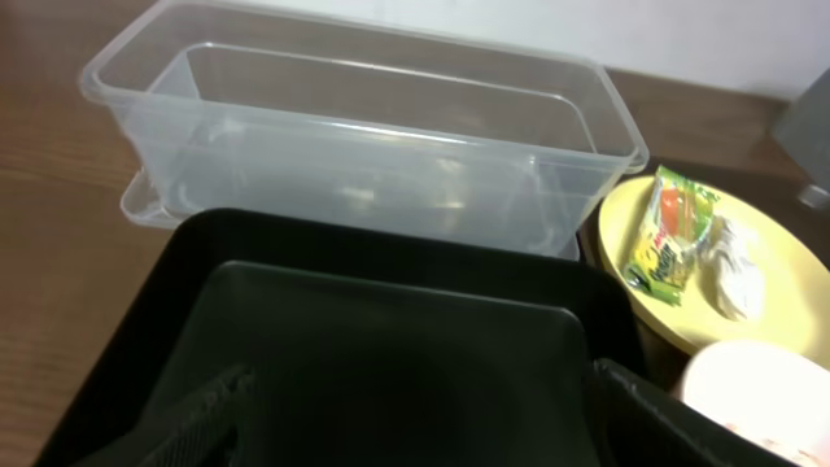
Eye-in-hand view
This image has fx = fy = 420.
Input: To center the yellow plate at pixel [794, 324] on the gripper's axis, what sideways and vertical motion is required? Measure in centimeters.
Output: To line the gripper up with the yellow plate at pixel [794, 324] in its own frame, it should move 27.9 cm right and 12.4 cm down.
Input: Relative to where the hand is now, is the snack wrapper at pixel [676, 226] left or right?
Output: Right, no doubt.
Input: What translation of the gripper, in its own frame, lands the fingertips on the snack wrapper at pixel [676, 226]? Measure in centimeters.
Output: It's 21.1 cm right, 7.2 cm down and 23.9 cm forward in the gripper's frame.
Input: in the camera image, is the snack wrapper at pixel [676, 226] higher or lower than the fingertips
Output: The snack wrapper at pixel [676, 226] is higher in the camera image.
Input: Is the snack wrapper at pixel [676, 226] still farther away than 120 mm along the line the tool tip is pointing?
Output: yes
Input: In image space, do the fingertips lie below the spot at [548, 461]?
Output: No.
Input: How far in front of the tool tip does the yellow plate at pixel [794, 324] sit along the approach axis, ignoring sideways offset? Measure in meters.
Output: Estimated 0.178 m.
